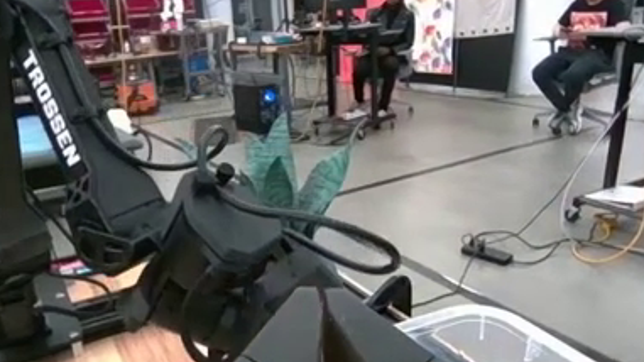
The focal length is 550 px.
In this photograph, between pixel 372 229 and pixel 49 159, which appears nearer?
pixel 49 159

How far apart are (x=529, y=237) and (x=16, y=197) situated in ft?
9.722

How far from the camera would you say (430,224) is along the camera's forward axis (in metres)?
3.322

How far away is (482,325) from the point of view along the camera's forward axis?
0.382 metres

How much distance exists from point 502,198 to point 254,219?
11.463ft

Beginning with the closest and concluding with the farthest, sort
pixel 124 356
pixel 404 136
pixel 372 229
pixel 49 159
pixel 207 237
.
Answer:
1. pixel 207 237
2. pixel 124 356
3. pixel 49 159
4. pixel 372 229
5. pixel 404 136

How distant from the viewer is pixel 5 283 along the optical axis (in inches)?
21.81

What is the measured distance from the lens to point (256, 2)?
18.776ft

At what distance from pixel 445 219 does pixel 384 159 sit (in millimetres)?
1332

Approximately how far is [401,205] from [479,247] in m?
0.748

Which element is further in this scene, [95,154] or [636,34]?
[636,34]

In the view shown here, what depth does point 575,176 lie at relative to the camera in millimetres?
3849

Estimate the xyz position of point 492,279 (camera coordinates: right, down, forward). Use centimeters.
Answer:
(79.8, 47.1, 264.7)

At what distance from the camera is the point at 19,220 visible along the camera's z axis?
0.532 metres

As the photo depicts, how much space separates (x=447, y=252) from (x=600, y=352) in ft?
3.172

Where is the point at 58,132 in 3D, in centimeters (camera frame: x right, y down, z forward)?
(-20.5, -3.8, 41.1)

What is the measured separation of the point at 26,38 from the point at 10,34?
1.10 inches

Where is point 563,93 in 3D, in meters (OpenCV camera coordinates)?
(2.013, -0.722, 4.863)

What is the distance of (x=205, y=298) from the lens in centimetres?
39.4

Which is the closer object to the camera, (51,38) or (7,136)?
(51,38)

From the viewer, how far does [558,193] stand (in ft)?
12.132

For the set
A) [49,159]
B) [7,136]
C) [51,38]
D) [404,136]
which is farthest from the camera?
[404,136]

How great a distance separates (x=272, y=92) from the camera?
5321mm
